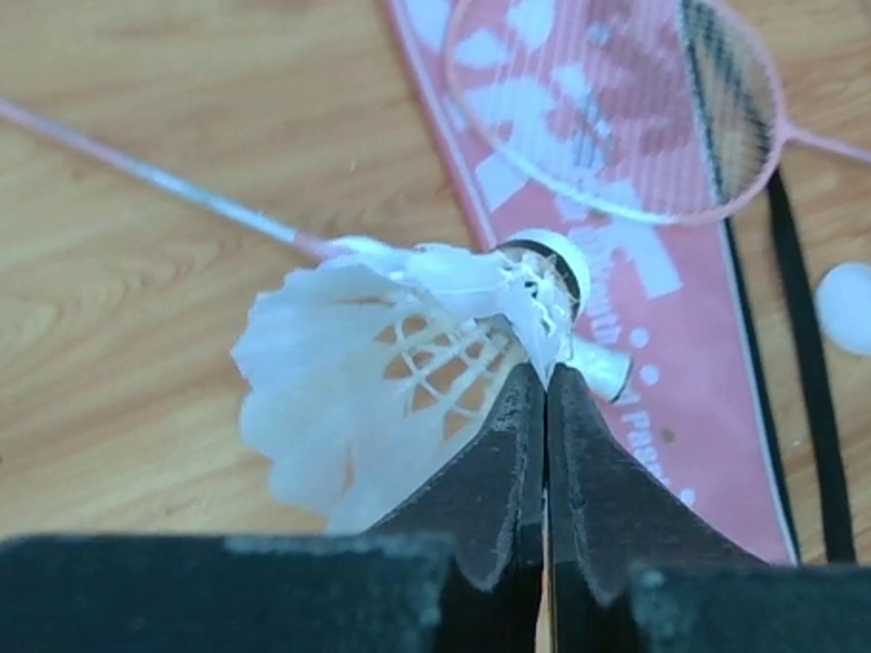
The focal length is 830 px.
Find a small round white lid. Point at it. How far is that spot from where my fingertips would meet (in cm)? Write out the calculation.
Where the fingertips would meet: pixel (547, 377), depth ≈ 14.9 cm
Small round white lid: pixel (858, 299), depth ≈ 58.1 cm
Ahead = object depth - fingertip depth = 58.1 - 14.9 = 43.2 cm
Right of the fingertips ≈ 21.5 cm
Down from the fingertips ≈ -0.4 cm
Straight-line distance = √(ahead² + right² + down²) = √(43.2² + 21.5² + (-0.4)²) = 48.3 cm
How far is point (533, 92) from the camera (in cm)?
55.2
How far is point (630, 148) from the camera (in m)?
0.556
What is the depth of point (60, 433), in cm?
42.9
